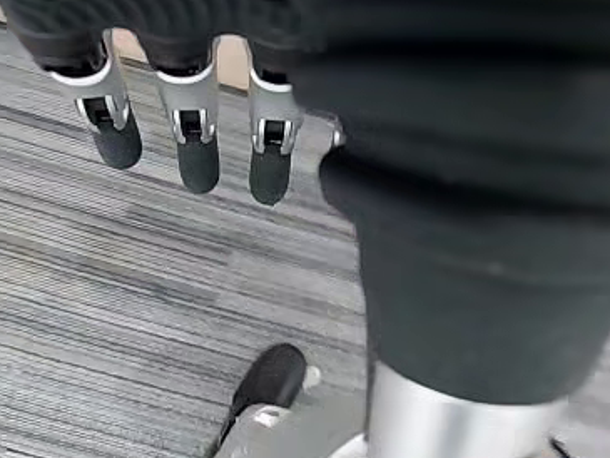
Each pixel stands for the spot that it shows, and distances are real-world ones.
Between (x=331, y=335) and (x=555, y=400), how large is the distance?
1.924 feet

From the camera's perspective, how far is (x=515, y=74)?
57mm

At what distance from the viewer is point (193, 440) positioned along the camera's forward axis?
590 mm

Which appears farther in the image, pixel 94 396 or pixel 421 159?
pixel 94 396

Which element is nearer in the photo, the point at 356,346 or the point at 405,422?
the point at 405,422

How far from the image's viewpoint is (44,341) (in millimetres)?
605

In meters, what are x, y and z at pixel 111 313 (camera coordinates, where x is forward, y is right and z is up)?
(0.622, -0.242, -0.103)

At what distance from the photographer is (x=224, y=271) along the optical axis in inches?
25.53

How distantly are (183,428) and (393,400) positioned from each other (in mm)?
591

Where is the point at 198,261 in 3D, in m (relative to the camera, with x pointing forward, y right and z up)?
(0.649, -0.134, -0.040)

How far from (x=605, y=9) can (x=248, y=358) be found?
60.0 cm

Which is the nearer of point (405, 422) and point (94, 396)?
point (405, 422)

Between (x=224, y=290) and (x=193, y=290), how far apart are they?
40 millimetres

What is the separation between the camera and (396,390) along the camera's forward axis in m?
0.07

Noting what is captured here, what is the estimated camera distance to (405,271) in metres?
0.06

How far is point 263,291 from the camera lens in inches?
25.43

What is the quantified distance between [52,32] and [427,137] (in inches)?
2.57

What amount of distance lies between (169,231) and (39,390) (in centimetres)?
25.9

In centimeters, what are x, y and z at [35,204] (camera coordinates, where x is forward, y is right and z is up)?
(64.8, -34.5, 3.3)

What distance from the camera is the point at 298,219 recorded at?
67.4cm

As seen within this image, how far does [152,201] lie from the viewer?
66.4 cm
